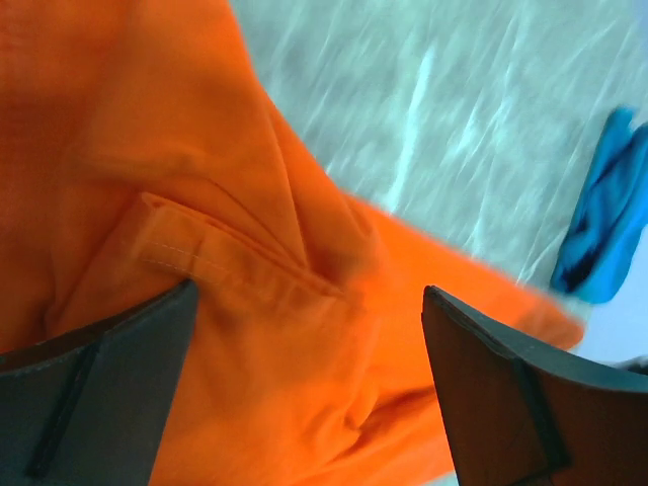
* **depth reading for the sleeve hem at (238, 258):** 15 cm
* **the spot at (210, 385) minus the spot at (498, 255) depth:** -19 cm
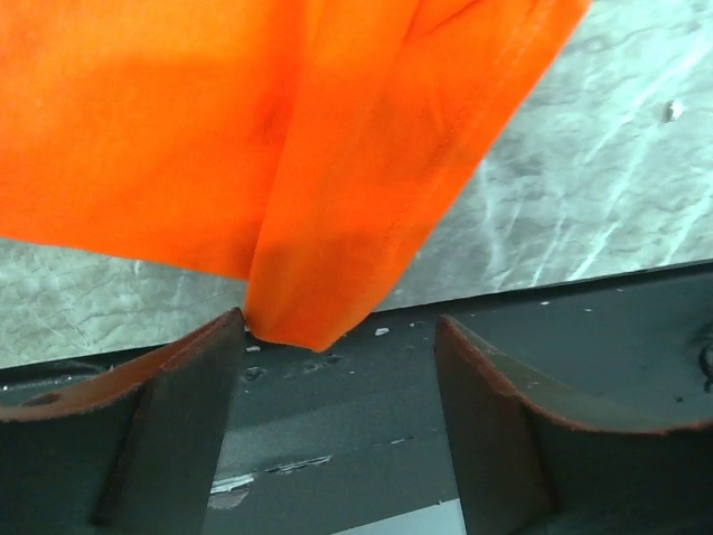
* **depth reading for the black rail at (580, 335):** 21 cm
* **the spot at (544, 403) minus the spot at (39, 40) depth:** -4 cm
